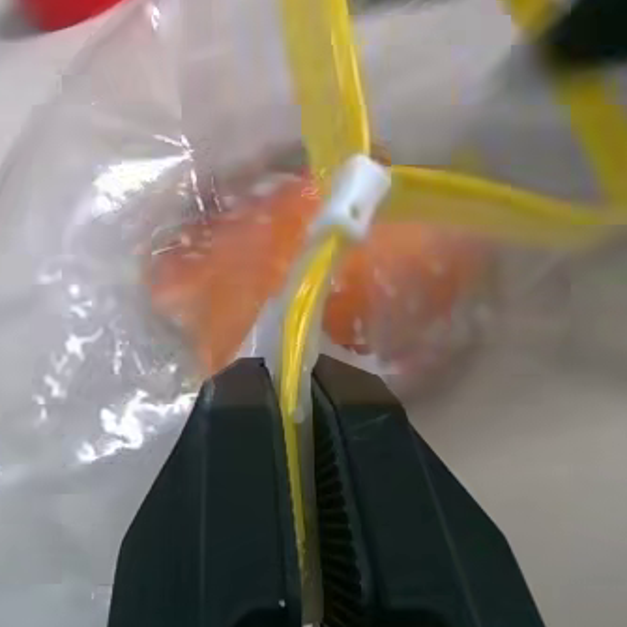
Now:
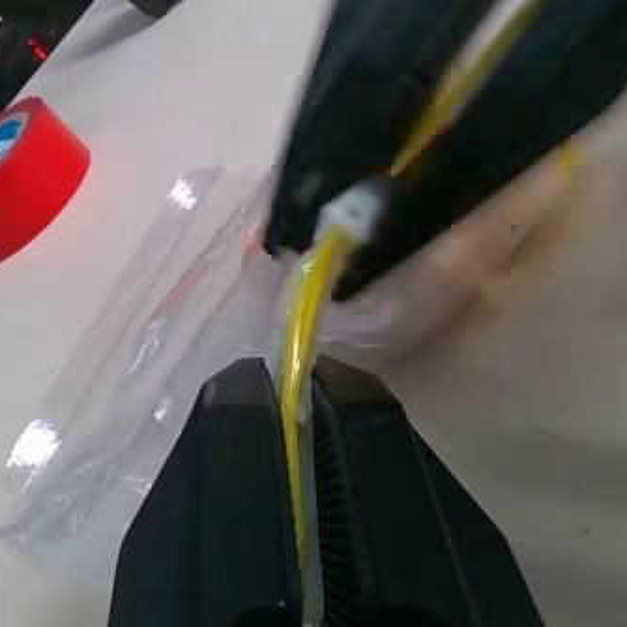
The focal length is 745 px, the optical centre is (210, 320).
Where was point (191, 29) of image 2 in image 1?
out of view
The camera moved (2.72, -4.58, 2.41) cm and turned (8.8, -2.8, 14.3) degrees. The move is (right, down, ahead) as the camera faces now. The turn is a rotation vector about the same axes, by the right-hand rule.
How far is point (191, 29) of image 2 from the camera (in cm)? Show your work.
Match in image 1: out of view, so can't triangulate
Depth ≈ 49.7 cm
